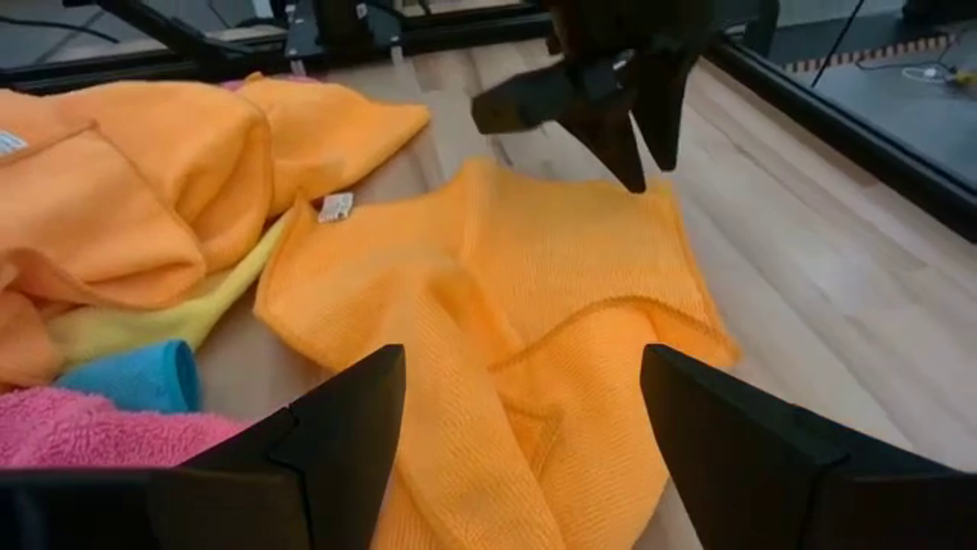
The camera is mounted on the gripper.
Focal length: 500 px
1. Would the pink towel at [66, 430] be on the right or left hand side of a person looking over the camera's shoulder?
left
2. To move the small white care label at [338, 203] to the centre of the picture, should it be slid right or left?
right
